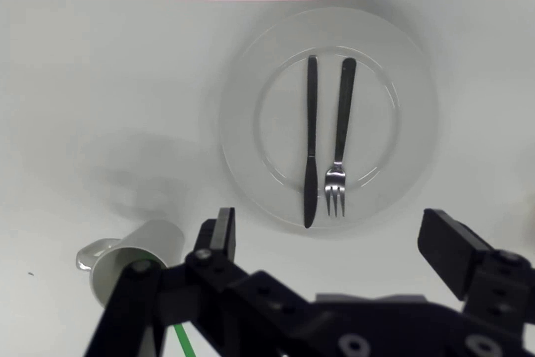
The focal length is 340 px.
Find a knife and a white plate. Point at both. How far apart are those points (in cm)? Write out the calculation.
Knife: pixel (311, 162), depth ≈ 41.3 cm
White plate: pixel (331, 32), depth ≈ 38.2 cm
Difference across the image ≈ 14.6 cm
Depth difference = 41.3 - 38.2 = 3.1 cm
Straight-line distance = √(difference across the image² + depth difference²) = √(14.6² + 3.1²) = 14.9 cm
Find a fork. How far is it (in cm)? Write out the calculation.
Position in the image: (335, 175)
Edges: (333, 210), (345, 59)
Span in the image = √((345 - 333)² + (210 - 59)²) = 151 px
Physical span ≈ 18.3 cm
Depth = focal length × physical span / span in the image = 340 × 18.3 / 151 = 41.2 cm
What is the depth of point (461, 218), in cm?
45.1
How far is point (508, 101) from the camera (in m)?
0.42
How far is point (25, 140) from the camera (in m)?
0.42
